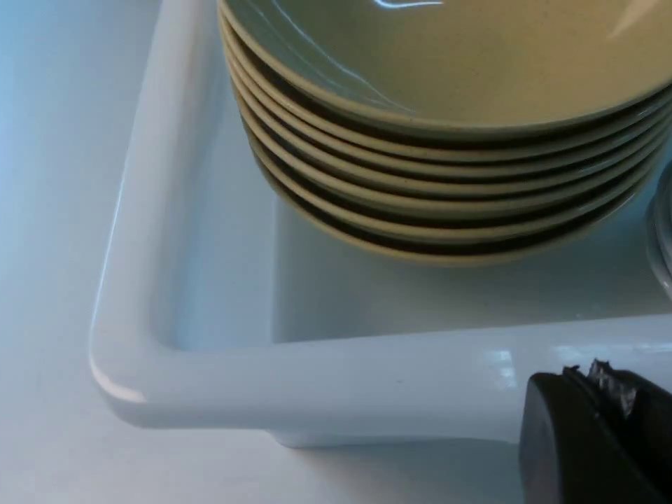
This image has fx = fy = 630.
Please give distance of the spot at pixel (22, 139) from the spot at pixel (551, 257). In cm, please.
39.8 cm
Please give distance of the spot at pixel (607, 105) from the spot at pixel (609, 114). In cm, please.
0.6 cm
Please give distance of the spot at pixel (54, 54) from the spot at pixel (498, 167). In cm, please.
45.8 cm
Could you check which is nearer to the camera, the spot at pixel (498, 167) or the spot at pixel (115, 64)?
the spot at pixel (498, 167)
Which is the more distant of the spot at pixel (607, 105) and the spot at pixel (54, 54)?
the spot at pixel (54, 54)
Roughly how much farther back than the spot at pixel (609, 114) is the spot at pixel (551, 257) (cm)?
13.9 cm
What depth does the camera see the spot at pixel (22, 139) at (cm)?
49.3 cm
